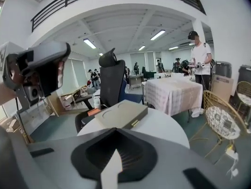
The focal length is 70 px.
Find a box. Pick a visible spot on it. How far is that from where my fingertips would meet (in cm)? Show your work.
Where the fingertips would meet: pixel (114, 128), depth ≈ 10.7 cm
Box: pixel (121, 114), depth ≈ 35.0 cm
Forward = object depth - fingertip depth = 35.0 - 10.7 = 24.3 cm
Right of the fingertips ≈ 1.9 cm
Down from the fingertips ≈ 4.5 cm
Total distance = √(forward² + right² + down²) = √(24.3² + 1.9² + 4.5²) = 24.8 cm
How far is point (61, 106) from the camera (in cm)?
251.9
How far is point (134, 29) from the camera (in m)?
2.39
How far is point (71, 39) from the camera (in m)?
2.15
